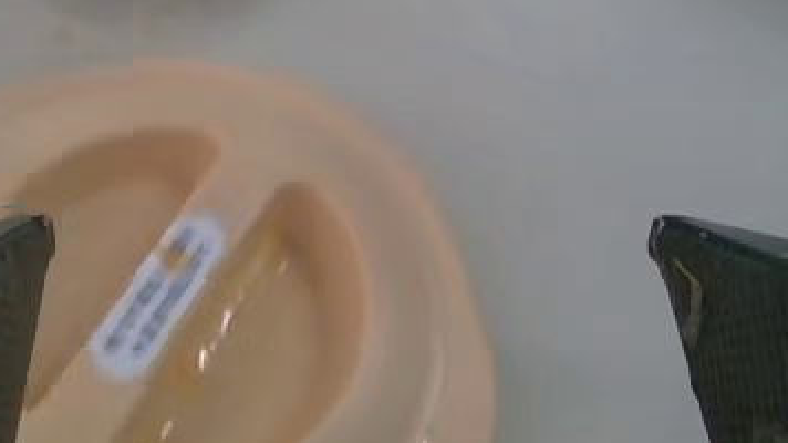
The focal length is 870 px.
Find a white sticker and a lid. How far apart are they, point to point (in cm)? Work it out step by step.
White sticker: at (129, 344), depth ≈ 15.8 cm
Lid: at (257, 428), depth ≈ 16.5 cm
Gap in the image plane ≈ 2.9 cm
Depth gap = 16.5 − 15.8 = 0.7 cm
Straight-line distance = √(gap in the image plane² + depth gap²) = √(2.9² + 0.7²) = 3.0 cm
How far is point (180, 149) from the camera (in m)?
0.194
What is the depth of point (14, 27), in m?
0.235
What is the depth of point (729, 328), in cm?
8.2
